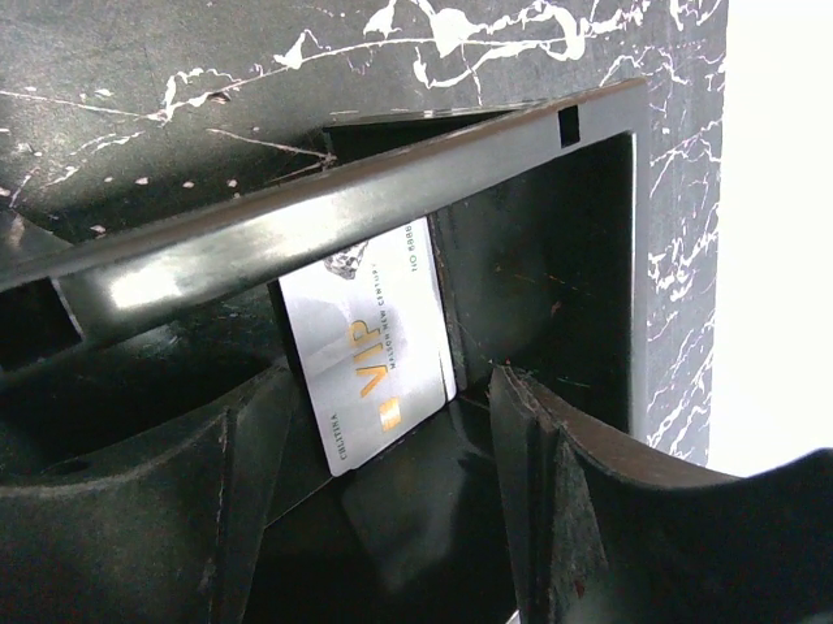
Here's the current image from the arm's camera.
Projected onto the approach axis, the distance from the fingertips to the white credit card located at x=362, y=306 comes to 25 millimetres.
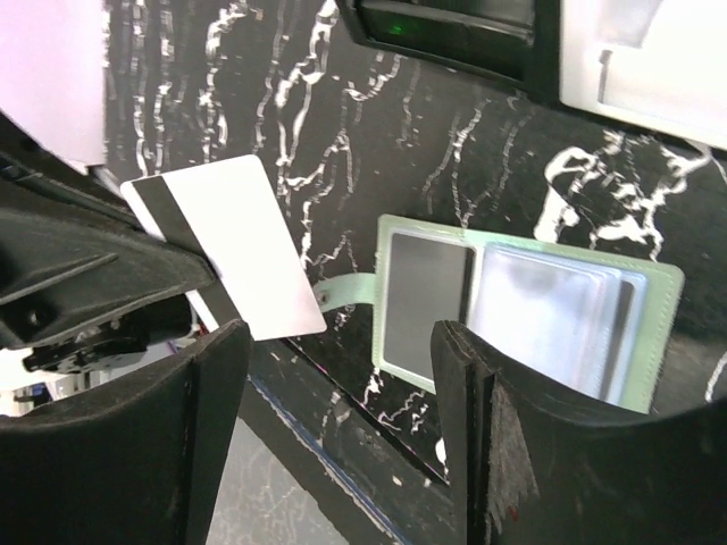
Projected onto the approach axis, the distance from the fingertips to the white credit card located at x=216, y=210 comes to 38 millimetres.
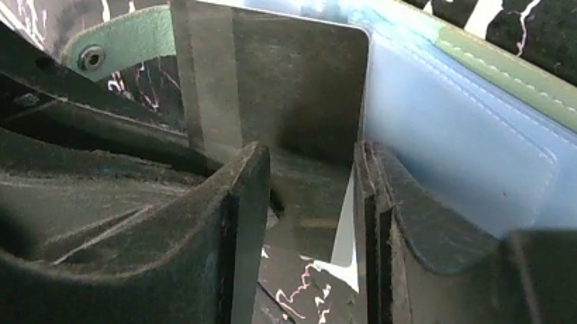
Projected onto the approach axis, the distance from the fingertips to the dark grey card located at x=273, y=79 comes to 14 millimetres.
